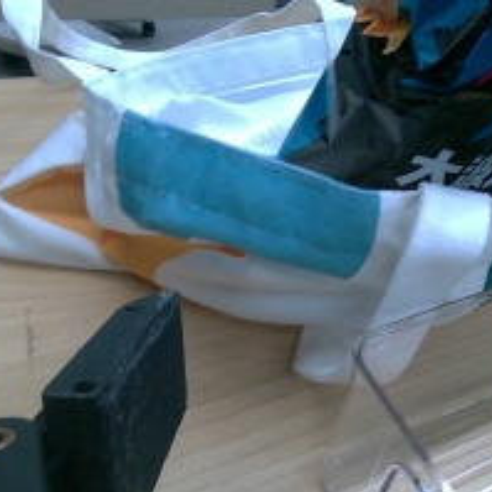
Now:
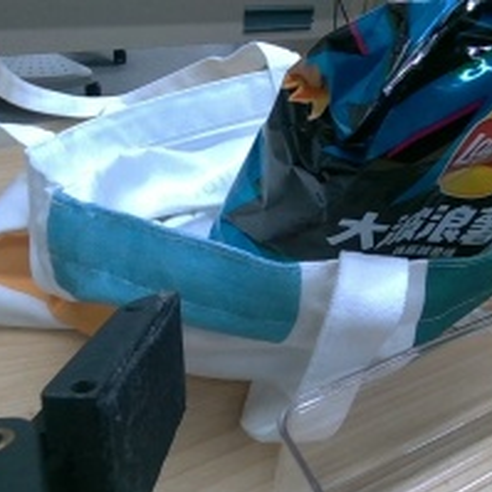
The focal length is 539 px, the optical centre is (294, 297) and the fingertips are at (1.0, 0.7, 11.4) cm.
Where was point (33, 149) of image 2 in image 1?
[90, 83]
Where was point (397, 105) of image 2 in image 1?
out of view
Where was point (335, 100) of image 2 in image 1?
[417, 28]
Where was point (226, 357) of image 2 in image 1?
[284, 298]
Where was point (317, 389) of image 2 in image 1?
[391, 323]
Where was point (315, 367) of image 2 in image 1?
[391, 299]
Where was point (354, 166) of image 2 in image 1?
[437, 96]
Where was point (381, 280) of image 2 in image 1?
[463, 213]
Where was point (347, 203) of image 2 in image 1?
[424, 138]
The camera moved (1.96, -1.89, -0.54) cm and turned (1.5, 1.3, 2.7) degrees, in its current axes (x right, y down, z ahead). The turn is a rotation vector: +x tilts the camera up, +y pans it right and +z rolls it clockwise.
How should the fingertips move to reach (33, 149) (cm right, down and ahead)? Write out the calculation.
In image 1: (90, 83)
Lens distortion: small
With the camera's turn undone = (90, 83) rotated by (-1.5, -1.3, -2.7) degrees = (68, 107)
Disparity in y = 107 - 149 = -42 px
Pixels from centre = 107 - 297 = -190 px
Depth = (focal length * move down - pixels from centre * move ahead) / disparity = (539 * (-1.89) - (-190) * (-0.54)) / (-42) = (-1018.71 - 102.6) / (-42) = -1121.31 / (-42) = 26.7 cm
Right of the camera ≈ -13.1 cm
Down from the camera ≈ -7.4 cm
Offset = (right, down, depth) - fingertips = (-13.1, -7.4, 26.7) - (1.0, 0.7, 11.4) = (-14.1, -8.1, 15.3) cm
Between the fingers? no
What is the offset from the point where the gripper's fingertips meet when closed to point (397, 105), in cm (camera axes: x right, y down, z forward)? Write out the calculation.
In image 1: out of view, so can't triangulate
Estimated depth ≈ 17.3 cm
Right of the camera = (x - centre x) * depth / focal length = (397 - 294) * 17.3 / 539 = 3.3 cm
Down from the camera = (y - centre y) * depth / focal length = (105 - 297) * 17.3 / 539 = -6.2 cm
Offset = (right, down, depth) - fingertips = (3.3, -6.2, 17.3) - (1.0, 0.7, 11.4) = (2.3, -6.9, 5.9) cm
Between the fingers? no
